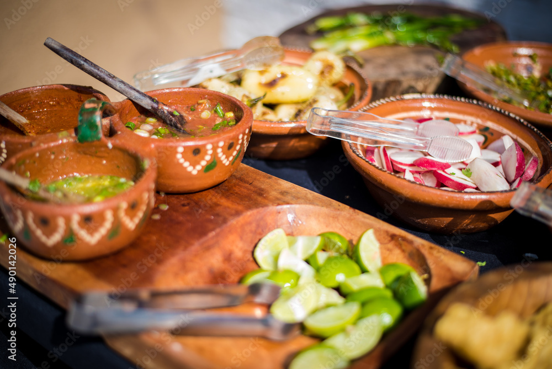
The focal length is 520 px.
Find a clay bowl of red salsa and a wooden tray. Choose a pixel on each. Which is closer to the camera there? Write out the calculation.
Clay bowl of red salsa: at (195, 146), depth ≈ 45.0 cm
Wooden tray: at (404, 58), depth ≈ 82.5 cm
Depths: 45.0 < 82.5
Closer to the camera: clay bowl of red salsa
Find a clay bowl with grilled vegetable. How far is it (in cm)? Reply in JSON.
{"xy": [293, 99], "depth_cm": 61.7}
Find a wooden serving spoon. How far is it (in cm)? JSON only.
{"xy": [119, 85], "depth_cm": 48.0}
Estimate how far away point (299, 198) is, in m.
0.487
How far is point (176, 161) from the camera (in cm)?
45.3
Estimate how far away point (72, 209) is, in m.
0.373
